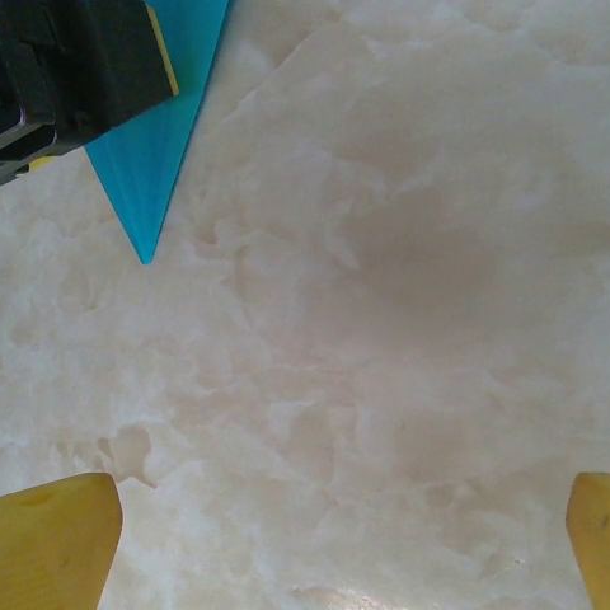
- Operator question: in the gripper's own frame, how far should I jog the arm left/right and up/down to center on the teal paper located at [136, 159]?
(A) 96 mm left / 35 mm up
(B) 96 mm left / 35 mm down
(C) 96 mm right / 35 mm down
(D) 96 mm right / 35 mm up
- (A) 96 mm left / 35 mm up
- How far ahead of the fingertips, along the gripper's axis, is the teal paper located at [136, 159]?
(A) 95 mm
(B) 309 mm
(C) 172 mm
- (C) 172 mm
